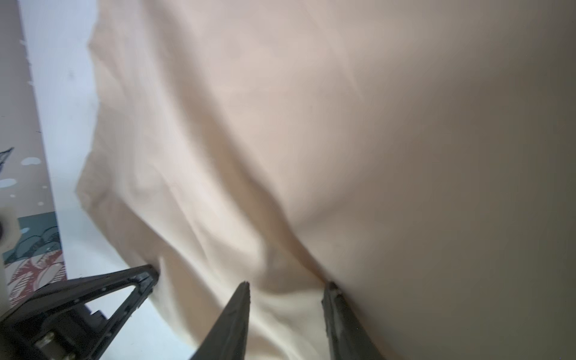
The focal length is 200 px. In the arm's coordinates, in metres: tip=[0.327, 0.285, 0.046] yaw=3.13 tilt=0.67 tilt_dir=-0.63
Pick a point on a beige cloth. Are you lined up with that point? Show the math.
Beige cloth: at (238, 113)
Where the gripper would land if lowered straight down: (301, 274)
Gap right in the image ≈ -0.024 m
Gap up in the image ≈ 0.079 m
Image right, in the arm's axes = (cos(yaw), sin(yaw)) = (cos(3.13), sin(3.13)) = (-1.000, 0.012)
Image up, in the arm's axes = (-sin(yaw), cos(yaw)) = (-0.012, -1.000)
Move = gap right × image right + gap up × image up = -0.024 × (-1.000, 0.012) + 0.079 × (-0.012, -1.000) = (0.023, -0.079) m
Goal = tip + move = (0.327, 0.285) + (0.023, -0.079) = (0.350, 0.206) m
Length of the move = √(0.023² + (-0.079)²) = 0.082 m
Lined up (within 0.02 m)? 0.082 ≥ 0.02, so no
